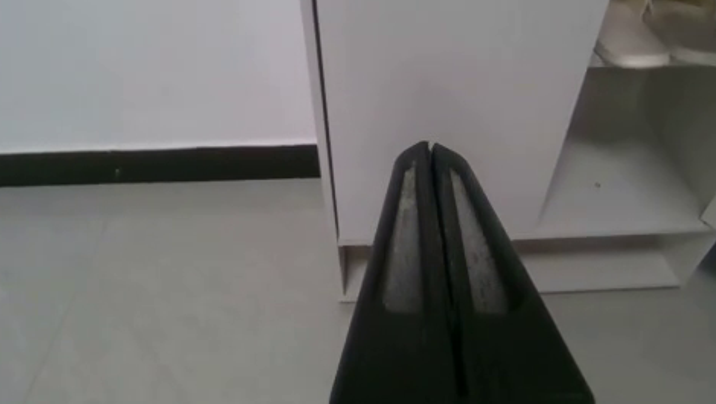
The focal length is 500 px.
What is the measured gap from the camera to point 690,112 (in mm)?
730

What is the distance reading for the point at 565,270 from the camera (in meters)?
0.794

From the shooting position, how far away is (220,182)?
98.7 centimetres

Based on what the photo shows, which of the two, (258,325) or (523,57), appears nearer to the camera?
(523,57)

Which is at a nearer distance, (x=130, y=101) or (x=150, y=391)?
(x=150, y=391)

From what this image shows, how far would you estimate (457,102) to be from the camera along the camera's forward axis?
516 mm

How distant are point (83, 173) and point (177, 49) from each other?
0.341 metres

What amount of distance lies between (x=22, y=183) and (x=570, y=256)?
3.339 ft

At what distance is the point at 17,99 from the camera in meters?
0.874

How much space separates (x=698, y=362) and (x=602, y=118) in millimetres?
416

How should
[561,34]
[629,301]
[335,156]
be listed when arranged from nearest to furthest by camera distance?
[561,34], [335,156], [629,301]

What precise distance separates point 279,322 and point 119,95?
0.472m

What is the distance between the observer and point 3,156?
3.122ft

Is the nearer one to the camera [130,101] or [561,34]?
[561,34]

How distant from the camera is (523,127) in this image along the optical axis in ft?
1.781

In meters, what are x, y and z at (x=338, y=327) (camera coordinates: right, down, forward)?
(-0.029, 0.191, 0.778)

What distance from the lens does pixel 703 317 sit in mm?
767

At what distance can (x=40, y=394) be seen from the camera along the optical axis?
28.84 inches

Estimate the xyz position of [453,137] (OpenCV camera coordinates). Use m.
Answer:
(0.106, -0.071, 0.547)

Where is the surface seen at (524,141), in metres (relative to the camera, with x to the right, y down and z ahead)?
(0.191, -0.070, 0.558)

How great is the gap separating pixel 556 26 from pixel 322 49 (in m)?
0.224

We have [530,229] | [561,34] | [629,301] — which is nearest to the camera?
[561,34]

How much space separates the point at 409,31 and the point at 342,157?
0.166m
